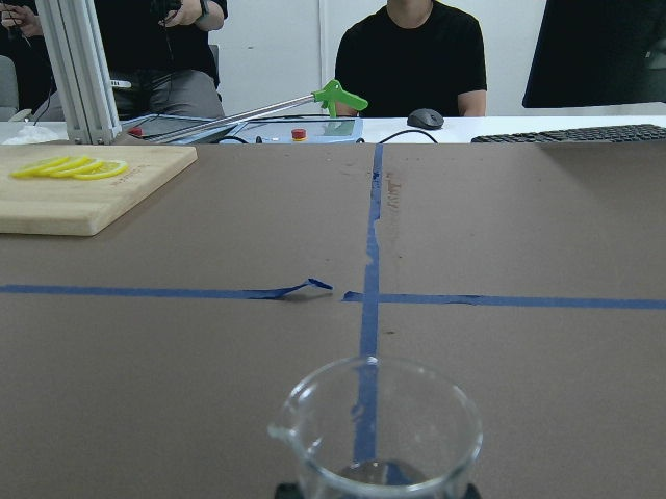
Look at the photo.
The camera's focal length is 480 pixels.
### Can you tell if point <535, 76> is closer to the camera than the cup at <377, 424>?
no

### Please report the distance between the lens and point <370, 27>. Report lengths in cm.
151.3 centimeters

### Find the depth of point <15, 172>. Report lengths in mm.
507 millimeters

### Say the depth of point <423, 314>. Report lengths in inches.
11.7 inches

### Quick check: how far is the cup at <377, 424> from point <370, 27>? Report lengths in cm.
151.3 centimeters

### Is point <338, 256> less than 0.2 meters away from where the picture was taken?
no

